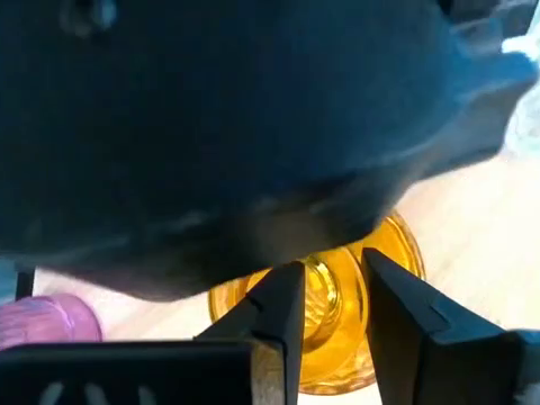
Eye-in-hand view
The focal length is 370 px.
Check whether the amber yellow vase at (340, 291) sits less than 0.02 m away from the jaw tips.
yes
